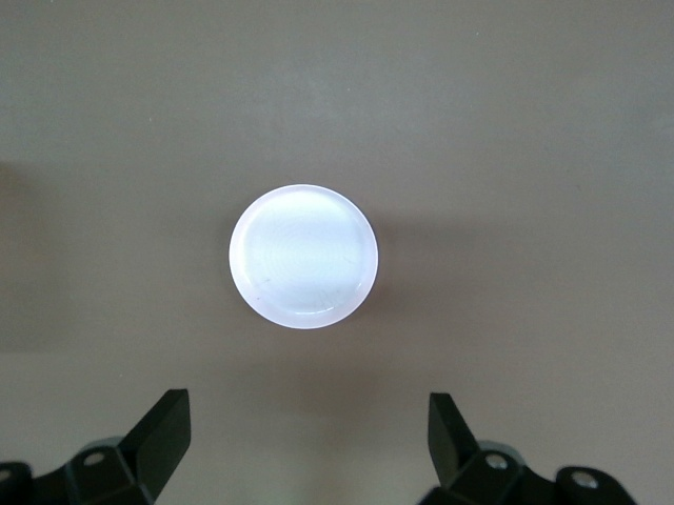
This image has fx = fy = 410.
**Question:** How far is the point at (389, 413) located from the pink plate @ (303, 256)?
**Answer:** 26 cm.

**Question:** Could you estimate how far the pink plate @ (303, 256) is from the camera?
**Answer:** 52 cm.

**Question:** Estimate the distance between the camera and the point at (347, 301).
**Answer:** 52 cm.

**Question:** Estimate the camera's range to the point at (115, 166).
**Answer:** 50 cm.

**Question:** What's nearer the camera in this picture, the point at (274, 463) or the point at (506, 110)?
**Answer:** The point at (506, 110).

